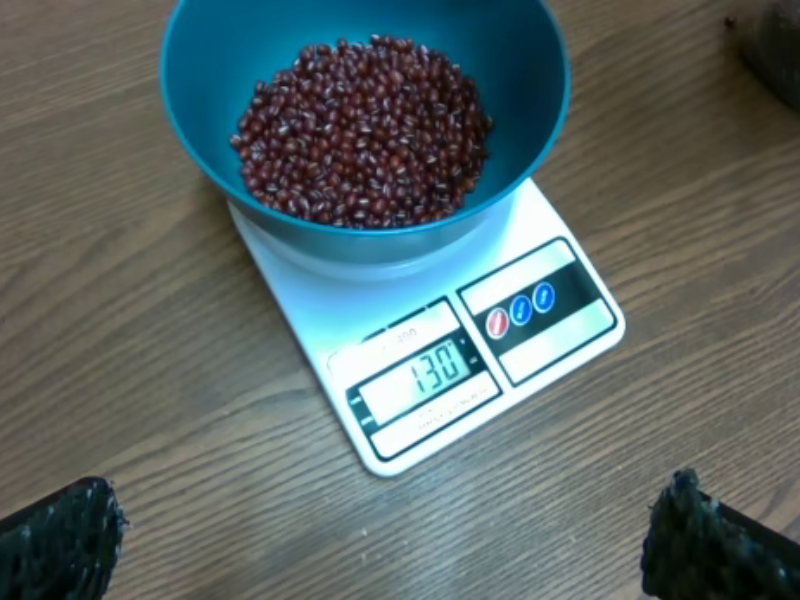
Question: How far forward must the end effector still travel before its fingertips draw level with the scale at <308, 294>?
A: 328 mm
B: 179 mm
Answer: B

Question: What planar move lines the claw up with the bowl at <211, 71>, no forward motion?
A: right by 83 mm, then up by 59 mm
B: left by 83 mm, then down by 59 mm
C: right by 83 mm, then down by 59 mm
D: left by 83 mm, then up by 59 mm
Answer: D

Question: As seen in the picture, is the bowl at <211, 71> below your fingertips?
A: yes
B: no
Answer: B

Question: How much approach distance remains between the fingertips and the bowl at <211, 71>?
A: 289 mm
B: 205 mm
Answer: B

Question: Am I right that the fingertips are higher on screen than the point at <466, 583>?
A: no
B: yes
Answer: B

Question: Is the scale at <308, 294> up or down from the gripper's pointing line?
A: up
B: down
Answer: B

